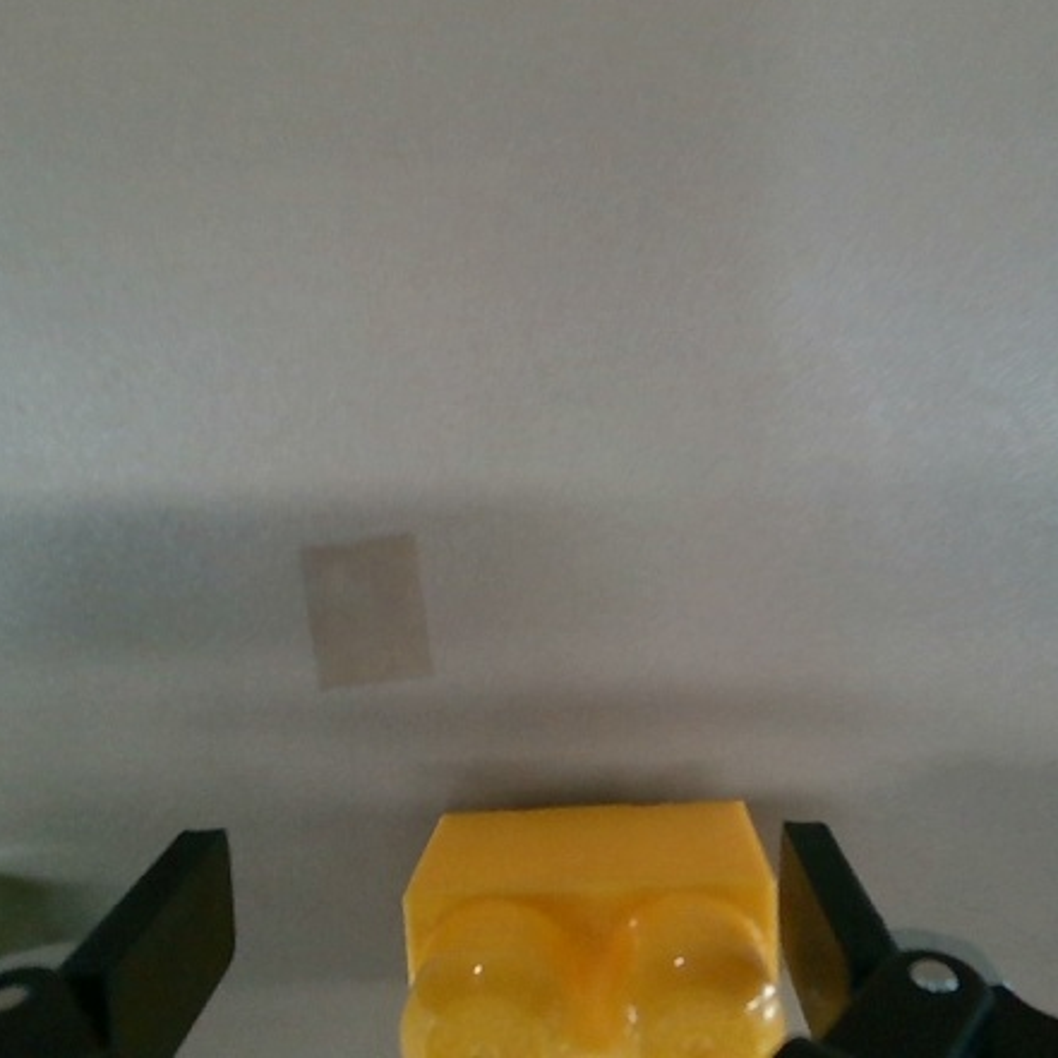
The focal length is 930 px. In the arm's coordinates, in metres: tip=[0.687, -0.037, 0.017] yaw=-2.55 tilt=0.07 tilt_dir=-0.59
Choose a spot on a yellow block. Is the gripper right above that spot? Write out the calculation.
Yellow block: at (596, 939)
Going straight down, the gripper lands at: (522, 792)
Gap right in the image ~ 0.015 m
Gap up in the image ~ -0.013 m
Image right, in the arm's axes = (cos(yaw), sin(yaw)) = (cos(-2.55), sin(-2.55)) = (-0.830, -0.558)
Image up, in the arm's axes = (-sin(yaw), cos(yaw)) = (0.558, -0.830)
Move = gap right * image right + gap up * image up = 0.015 * (-0.830, -0.558) + (-0.013) * (0.558, -0.830) = (-0.020, 0.002) m
Target = tip + move = (0.687, -0.037) + (-0.020, 0.002) = (0.667, -0.035) m
Length of the move = sqrt((-0.020)**2 + 0.002**2) = 0.02010 m
Lined up (within 0.02 m)? 0.02010 >= 0.02, so no
